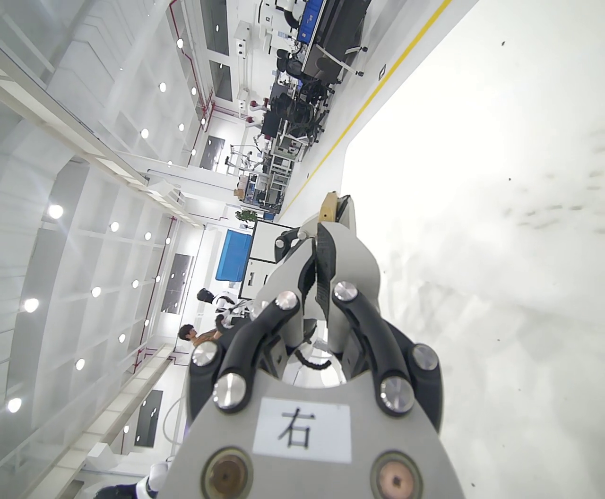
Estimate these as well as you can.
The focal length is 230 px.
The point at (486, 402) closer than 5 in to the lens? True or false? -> False.
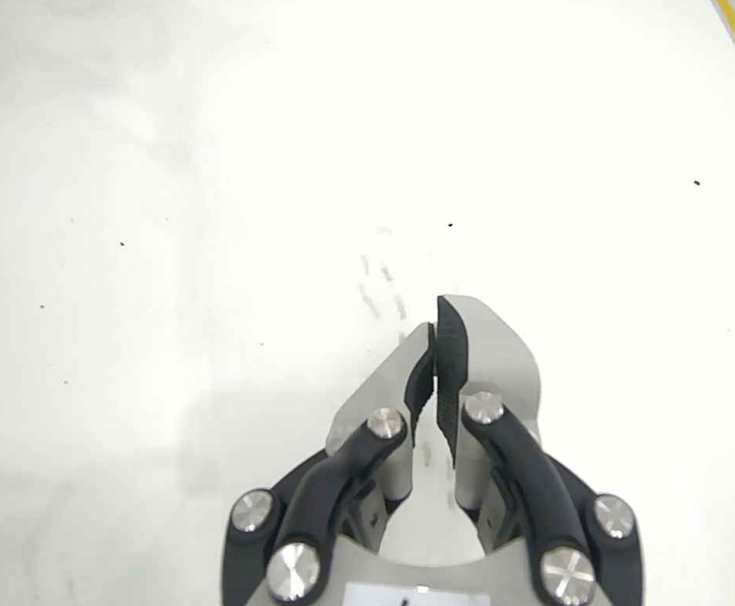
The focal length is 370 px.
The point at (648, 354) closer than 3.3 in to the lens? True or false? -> False.
